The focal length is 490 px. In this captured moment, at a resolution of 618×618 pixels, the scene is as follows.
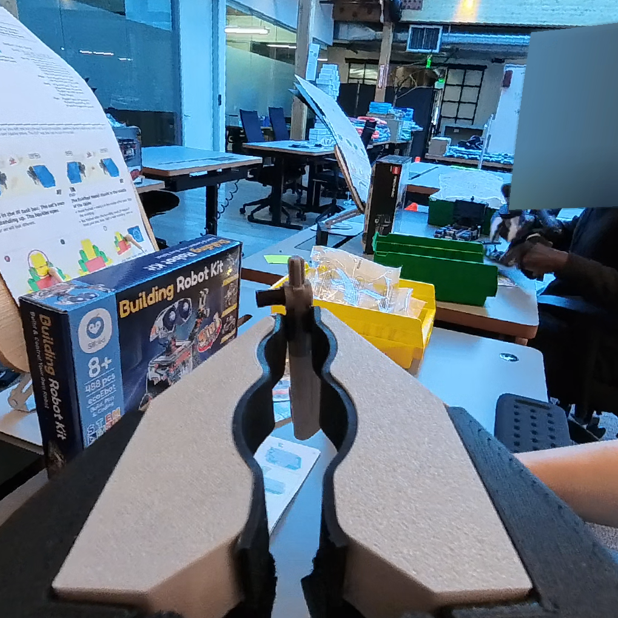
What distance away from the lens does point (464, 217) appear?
1.83 metres

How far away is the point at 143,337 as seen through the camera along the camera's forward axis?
544 millimetres

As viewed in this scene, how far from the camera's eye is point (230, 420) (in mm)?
91

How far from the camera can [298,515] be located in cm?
51.9

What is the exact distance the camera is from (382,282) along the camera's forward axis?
1.00 m

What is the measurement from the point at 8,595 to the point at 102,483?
20 millimetres

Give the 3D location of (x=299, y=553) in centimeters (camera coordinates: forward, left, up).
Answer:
(47.1, 1.1, -25.1)

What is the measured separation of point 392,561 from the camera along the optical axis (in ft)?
0.21

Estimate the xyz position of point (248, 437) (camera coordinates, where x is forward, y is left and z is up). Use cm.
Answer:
(9.2, 1.2, -2.5)

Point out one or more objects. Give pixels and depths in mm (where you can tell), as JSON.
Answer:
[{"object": "blue kit box", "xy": [130, 345], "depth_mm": 526}, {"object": "dark grey building-kit beam", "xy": [301, 367]}]

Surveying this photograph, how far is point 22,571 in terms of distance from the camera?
2.46 inches

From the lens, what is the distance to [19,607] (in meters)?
0.06
